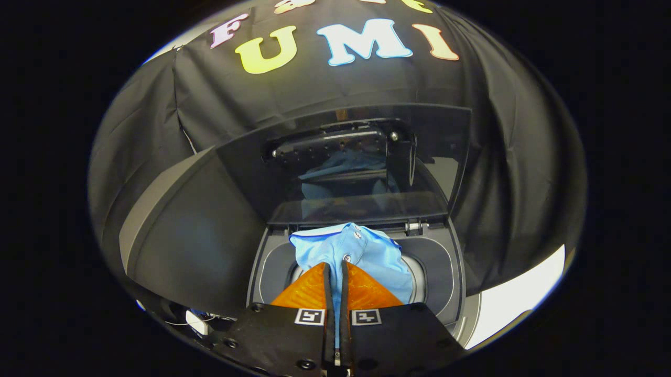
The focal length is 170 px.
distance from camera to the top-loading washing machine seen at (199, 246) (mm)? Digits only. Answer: 197
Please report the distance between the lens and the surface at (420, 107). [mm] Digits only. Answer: 145
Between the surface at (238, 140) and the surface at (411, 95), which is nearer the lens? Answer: surface at (238, 140)
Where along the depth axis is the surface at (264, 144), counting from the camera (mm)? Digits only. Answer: 204
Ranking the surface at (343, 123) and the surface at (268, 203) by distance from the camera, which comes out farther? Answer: surface at (268, 203)
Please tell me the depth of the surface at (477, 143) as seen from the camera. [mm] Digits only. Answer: 612
